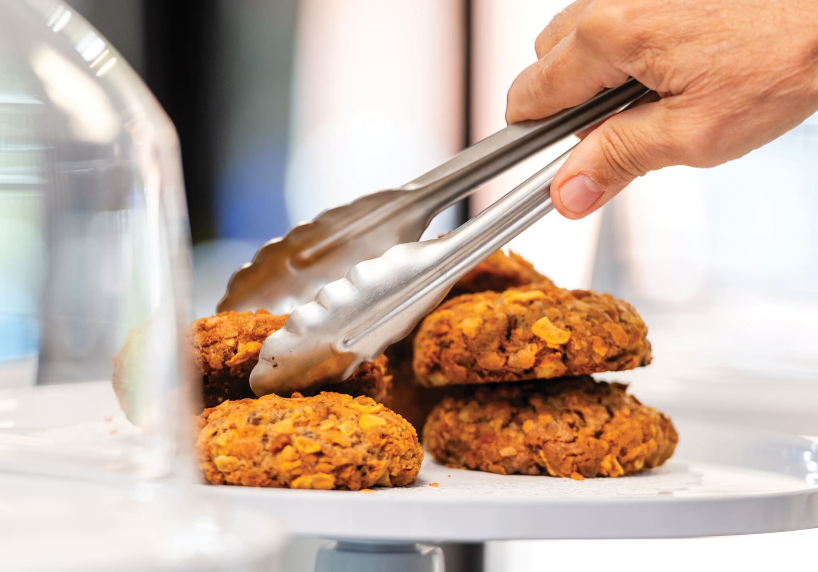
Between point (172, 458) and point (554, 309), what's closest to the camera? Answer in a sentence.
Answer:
Point (172, 458) sits closer.
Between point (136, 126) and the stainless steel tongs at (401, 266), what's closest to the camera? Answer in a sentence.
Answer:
Point (136, 126) sits closer.
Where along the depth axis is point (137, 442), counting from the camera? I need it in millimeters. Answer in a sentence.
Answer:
That's 281 millimetres.
